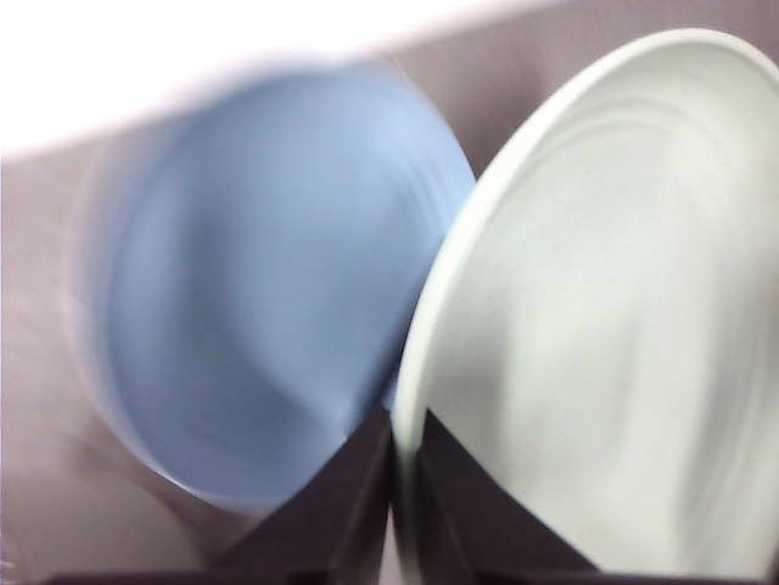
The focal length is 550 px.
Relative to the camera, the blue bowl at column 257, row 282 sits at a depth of 25.6 cm.
